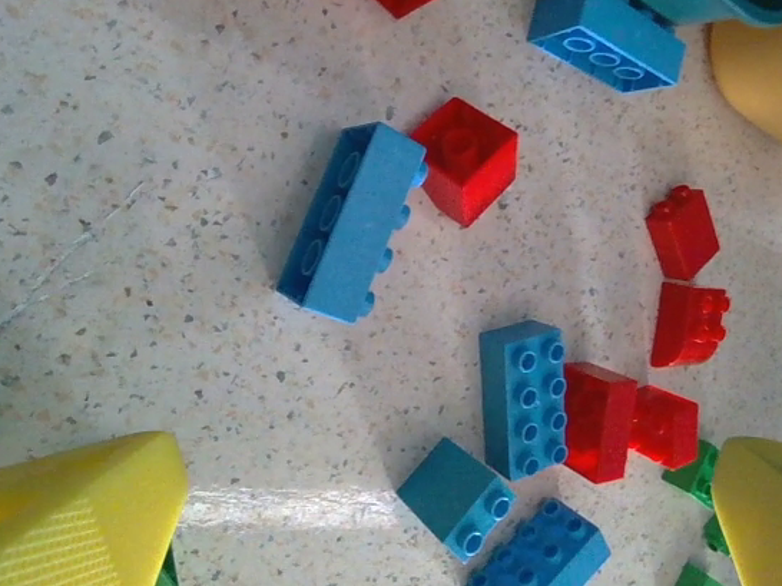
Is the blue studded plastic brick at (x=340, y=251)'s pixel column index in the image lower than the long blue lego at (x=587, y=26)'s? Answer in JSON.
=> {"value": "yes"}
Suppose the blue studded plastic brick at (x=340, y=251) and the red lego at (x=470, y=148) switched positions. On which side of the blue studded plastic brick at (x=340, y=251) would the red lego at (x=470, y=148) then be, right or left? Answer in JSON.
=> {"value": "left"}
Would turning the camera right reduce the error in centring the long blue lego at (x=587, y=26)? Answer in JSON.
=> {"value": "yes"}
After mirroring the image top-to-bottom, which would appear higher, the red lego at (x=470, y=148) or the blue studded plastic brick at (x=340, y=251)? Answer in JSON.
=> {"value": "the blue studded plastic brick"}
